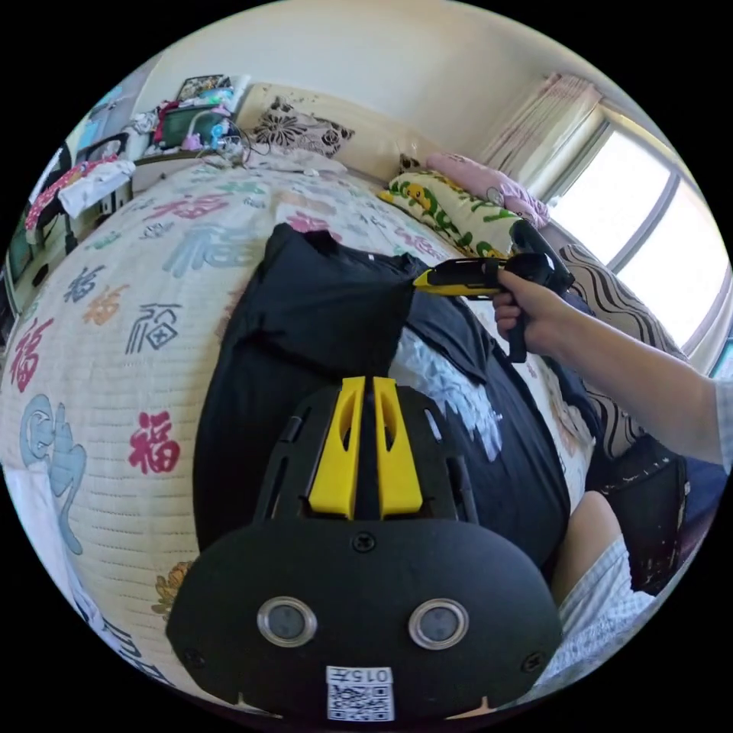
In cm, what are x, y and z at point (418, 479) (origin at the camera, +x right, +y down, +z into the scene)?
(1.6, 3.7, 6.7)

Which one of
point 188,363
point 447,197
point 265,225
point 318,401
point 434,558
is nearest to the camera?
point 434,558

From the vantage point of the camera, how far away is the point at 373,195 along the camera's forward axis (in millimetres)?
938

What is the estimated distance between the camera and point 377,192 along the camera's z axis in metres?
1.025

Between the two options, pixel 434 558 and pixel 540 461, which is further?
pixel 540 461

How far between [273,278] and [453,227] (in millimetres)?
1120

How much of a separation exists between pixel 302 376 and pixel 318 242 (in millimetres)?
258

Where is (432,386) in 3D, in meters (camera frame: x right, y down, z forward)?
(0.081, 0.018, 0.269)

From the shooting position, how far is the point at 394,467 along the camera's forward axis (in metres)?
0.072

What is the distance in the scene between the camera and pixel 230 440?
140 mm

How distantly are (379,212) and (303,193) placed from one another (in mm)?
311

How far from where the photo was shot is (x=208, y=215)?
278mm

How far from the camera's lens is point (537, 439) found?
1.044ft

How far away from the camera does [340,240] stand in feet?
1.314

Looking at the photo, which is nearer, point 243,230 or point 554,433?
point 243,230

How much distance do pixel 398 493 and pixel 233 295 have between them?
0.263 meters

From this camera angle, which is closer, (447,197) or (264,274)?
(264,274)

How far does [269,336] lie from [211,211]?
1.259 ft

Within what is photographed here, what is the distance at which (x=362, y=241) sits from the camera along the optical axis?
1.451 ft

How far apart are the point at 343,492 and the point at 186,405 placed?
0.528 ft

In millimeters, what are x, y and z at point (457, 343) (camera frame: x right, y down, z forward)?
(146, -49, 336)

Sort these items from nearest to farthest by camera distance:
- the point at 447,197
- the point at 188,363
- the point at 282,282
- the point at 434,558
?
the point at 434,558 < the point at 188,363 < the point at 282,282 < the point at 447,197

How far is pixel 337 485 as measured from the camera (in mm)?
66
